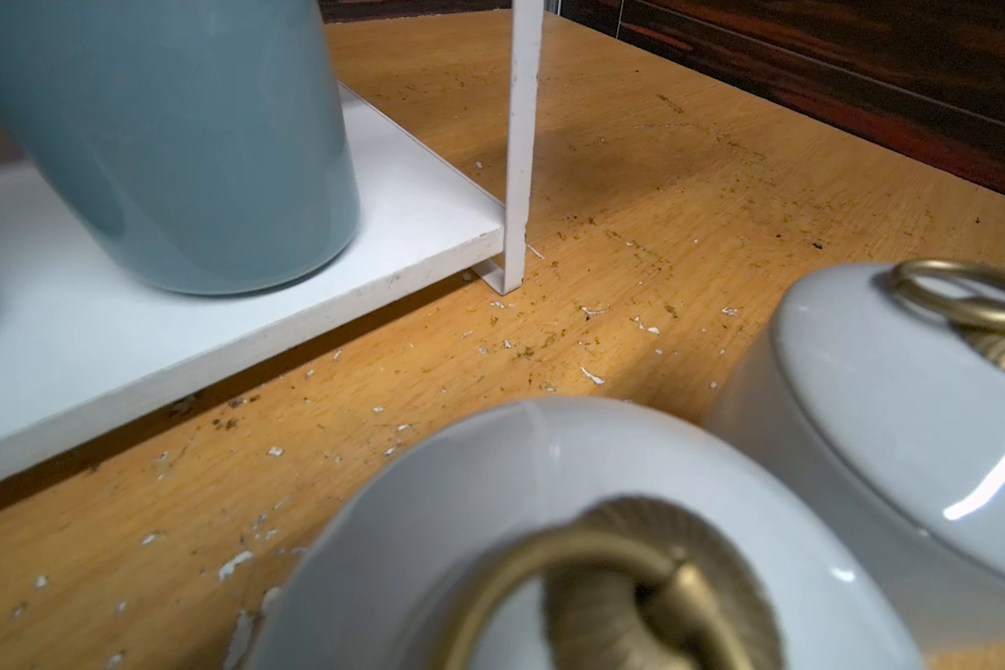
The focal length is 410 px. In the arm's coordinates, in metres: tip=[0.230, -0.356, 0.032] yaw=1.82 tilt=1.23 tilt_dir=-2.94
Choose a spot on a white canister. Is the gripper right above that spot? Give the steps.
White canister: pixel (918, 393)
Going straight down, the gripper lands at: (532, 622)
Offset right in the image ~ 0.056 m
Offset up in the image ~ 0.015 m
Image right, in the arm's axes = (cos(yaw), sin(yaw)) = (cos(1.82), sin(1.82)) = (-0.247, 0.969)
Image up, in the arm's axes = (-sin(yaw), cos(yaw)) = (-0.969, -0.247)
Move = offset right * image right + offset up * image up = 0.056 * (-0.247, 0.969) + 0.015 * (-0.969, -0.247) = (-0.028, 0.051) m
Target = tip + move = (0.230, -0.356) + (-0.028, 0.051) = (0.202, -0.305) m
Length of the move = sqrt((-0.028)**2 + 0.051**2) = 0.058 m
Lined up (within 0.02 m)? 0.058 >= 0.02, so no
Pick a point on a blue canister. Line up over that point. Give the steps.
Blue canister: pixel (165, 95)
Going straight down, the gripper lands at: (532, 622)
Offset right in the image ~ -0.088 m
Offset up in the image ~ 0.067 m
Image right, in the arm's axes = (cos(yaw), sin(yaw)) = (cos(1.82), sin(1.82)) = (-0.247, 0.969)
Image up, in the arm's axes = (-sin(yaw), cos(yaw)) = (-0.969, -0.247)
Move = offset right * image right + offset up * image up = -0.088 * (-0.247, 0.969) + 0.067 * (-0.969, -0.247) = (-0.043, -0.102) m
Target = tip + move = (0.230, -0.356) + (-0.043, -0.102) = (0.187, -0.458) m
Length of the move = sqrt((-0.043)**2 + (-0.102)**2) = 0.111 m
Already lined up (within 0.02 m)? 0.111 >= 0.02, so no
